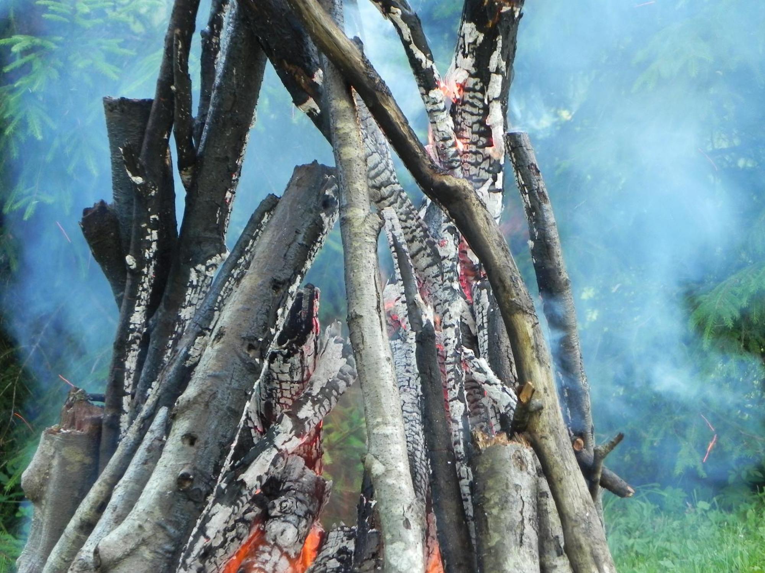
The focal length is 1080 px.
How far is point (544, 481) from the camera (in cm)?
246.8
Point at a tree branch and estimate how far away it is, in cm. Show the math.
Pixel: (374, 342)
Endpoints: (316, 6), (404, 571)
Size in pixels = sqrt((404 - 316)^2 + (571 - 6)^2) = 572 px
Real size: about 124.1 cm
Depth = focal length * real size / size in pixels = 1080 * 124.1 / 572 = 234.3 cm
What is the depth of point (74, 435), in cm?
289.4
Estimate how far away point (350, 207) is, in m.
2.499
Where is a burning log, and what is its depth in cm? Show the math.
Pixel: (554, 287)
Endpoints: (519, 131), (590, 452)
Size in pixels = sqrt((590 - 519)^2 + (452 - 131)^2) = 329 px
Real size: about 90.2 cm
Depth = focal length * real size / size in pixels = 1080 * 90.2 / 329 = 296.1 cm
